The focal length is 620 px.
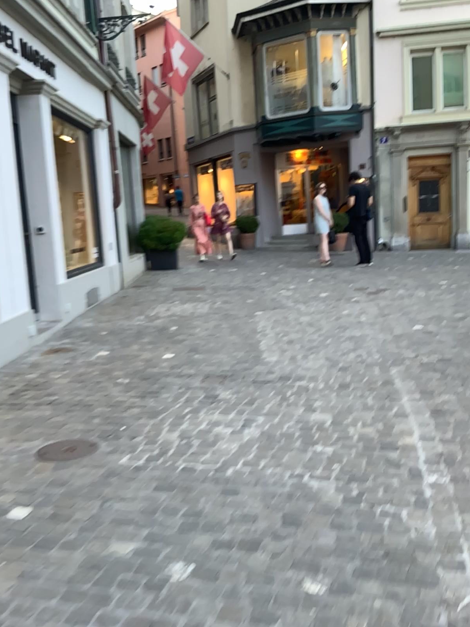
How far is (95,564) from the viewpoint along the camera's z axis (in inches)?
92.4

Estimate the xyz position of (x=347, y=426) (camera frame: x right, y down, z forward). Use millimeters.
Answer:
(653, 658, 3651)

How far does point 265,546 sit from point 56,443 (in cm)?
155

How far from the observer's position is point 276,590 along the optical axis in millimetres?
2159

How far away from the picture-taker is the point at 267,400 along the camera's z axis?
417 centimetres

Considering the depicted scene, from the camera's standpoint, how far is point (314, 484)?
9.61ft

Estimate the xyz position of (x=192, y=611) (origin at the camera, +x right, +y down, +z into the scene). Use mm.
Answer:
(-140, 967, 2063)

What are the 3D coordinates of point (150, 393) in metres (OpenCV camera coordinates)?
(-0.58, 0.56, 4.35)

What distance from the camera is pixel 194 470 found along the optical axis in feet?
10.3

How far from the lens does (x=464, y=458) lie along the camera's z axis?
312 centimetres

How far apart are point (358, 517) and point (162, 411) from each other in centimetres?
170

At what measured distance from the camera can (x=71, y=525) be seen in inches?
103

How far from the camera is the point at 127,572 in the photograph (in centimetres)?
229

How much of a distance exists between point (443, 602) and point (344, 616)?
34cm

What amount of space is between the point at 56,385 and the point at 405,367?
262cm

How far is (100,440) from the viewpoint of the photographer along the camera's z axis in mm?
3534
